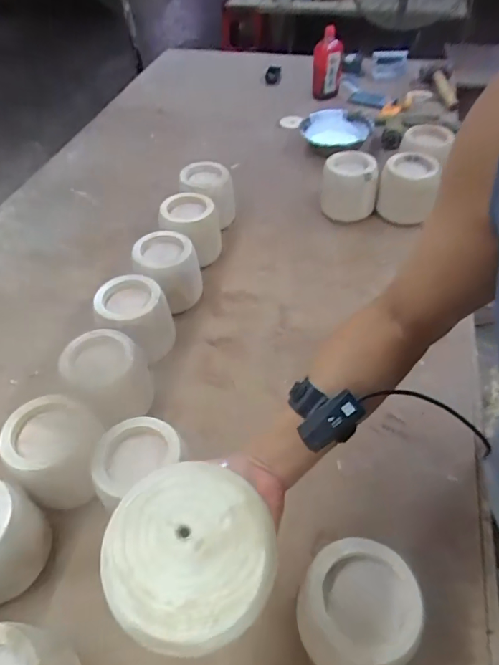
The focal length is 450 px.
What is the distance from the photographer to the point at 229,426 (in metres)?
0.77

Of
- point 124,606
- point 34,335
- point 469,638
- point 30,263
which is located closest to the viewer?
point 124,606

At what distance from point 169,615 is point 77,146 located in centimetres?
121.6

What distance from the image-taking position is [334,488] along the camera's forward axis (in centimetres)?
70.1

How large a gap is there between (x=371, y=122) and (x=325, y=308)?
648 mm

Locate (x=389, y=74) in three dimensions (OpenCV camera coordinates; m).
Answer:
(0.443, -0.815, 1.436)

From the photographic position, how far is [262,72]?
5.059 feet

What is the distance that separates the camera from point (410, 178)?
102.4 centimetres

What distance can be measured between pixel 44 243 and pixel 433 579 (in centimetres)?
104.2

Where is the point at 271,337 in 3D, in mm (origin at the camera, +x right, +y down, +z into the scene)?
(43, 9, 892)

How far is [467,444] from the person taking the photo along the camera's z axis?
0.70m

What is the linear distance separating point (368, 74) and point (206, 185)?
2.776 ft

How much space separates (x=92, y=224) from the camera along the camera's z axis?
3.800ft

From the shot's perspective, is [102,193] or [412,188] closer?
[412,188]

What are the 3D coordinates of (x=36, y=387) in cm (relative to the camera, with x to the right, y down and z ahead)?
(-38.9, 10.0, 83.0)

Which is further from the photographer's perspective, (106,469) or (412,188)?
(412,188)

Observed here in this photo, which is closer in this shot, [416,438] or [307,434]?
[307,434]

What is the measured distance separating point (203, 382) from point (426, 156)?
70.8 centimetres

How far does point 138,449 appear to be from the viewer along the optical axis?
62.7 centimetres

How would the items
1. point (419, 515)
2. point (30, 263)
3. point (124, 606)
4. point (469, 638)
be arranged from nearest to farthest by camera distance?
point (124, 606) < point (469, 638) < point (419, 515) < point (30, 263)

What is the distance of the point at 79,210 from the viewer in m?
1.17

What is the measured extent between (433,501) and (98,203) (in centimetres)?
104.0

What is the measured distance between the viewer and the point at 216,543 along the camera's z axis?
35.3 centimetres
